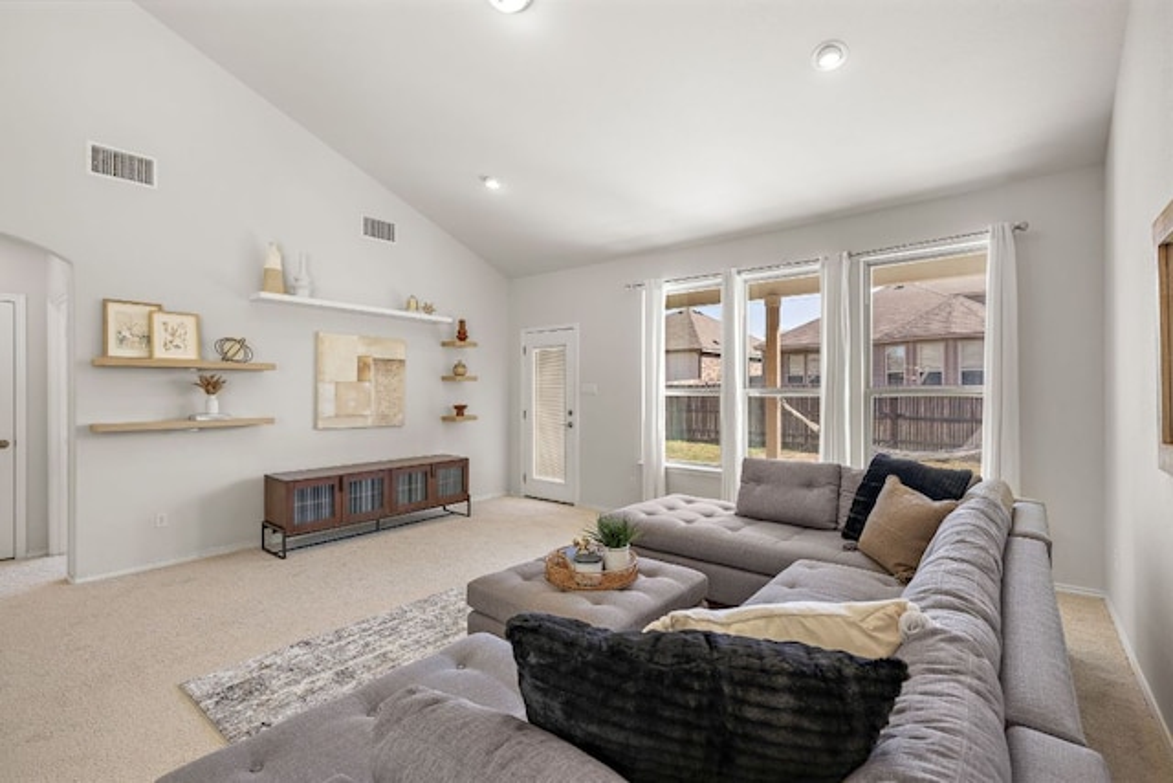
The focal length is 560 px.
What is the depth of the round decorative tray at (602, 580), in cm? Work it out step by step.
Endpoints: (543, 568), (638, 576)
Physical size: about 39.7 cm
Size in pixels = sqrt((638 - 543)^2 + (576 - 568)^2) = 95 px
Distance = focal length * physical size / size in pixels = 560 * 39.7 / 95 = 234.0 cm
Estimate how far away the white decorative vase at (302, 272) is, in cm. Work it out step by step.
Endpoints: (302, 253), (302, 296)
Physical size: about 35.5 cm
Size in pixels = 296 - 253 = 43 px
Distance = focal length * physical size / size in pixels = 560 * 35.5 / 43 = 462.3 cm
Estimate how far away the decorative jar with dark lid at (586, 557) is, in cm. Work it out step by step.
Endpoints: (586, 537), (586, 573)
Physical size: about 15.4 cm
Size in pixels = 573 - 537 = 36 px
Distance = focal length * physical size / size in pixels = 560 * 15.4 / 36 = 239.6 cm
